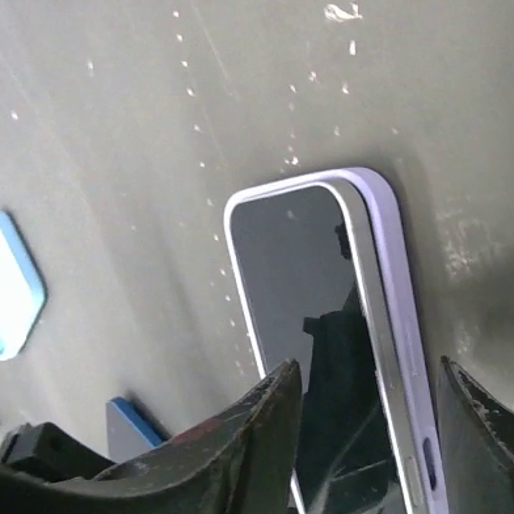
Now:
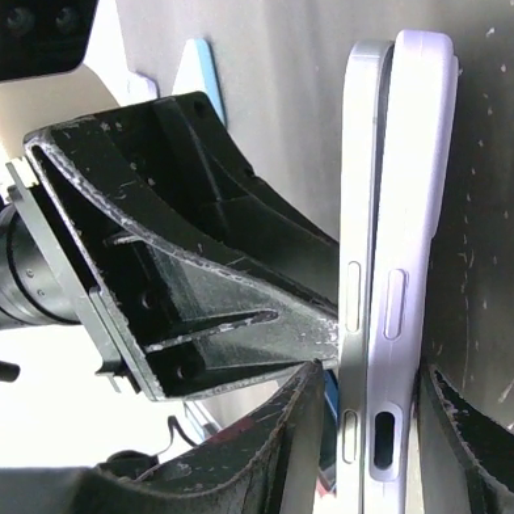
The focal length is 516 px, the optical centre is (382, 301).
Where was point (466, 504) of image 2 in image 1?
on the gripper
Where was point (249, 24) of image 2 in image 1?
[53, 195]
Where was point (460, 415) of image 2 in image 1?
on the gripper
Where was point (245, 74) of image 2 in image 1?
[58, 238]
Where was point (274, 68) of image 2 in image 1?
[89, 231]
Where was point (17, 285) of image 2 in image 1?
out of view
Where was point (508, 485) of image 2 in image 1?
on the gripper
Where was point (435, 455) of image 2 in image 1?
on the gripper
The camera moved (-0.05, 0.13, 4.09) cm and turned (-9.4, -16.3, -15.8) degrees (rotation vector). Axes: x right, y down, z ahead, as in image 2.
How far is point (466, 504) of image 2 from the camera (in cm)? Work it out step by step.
Same point in image 1: it moves with the camera, so can't triangulate
Depth ~ 6.5 cm
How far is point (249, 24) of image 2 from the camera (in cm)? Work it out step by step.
Same point in image 1: (53, 195)
Lens distortion: small
Without the rotation = (53, 195) rotated by (9.4, 16.3, 15.8) degrees = (266, 59)
Disparity in y = 59 - 24 = 35 px
Pixels from centre = 59 - 301 = -242 px
Depth = (focal length * move down - pixels from centre * move ahead) / disparity = (516 * 0.13 - (-242) * 4.09) / 35 = (67.08 - (-989.78)) / 35 = 1056.86 / 35 = 30.2 cm
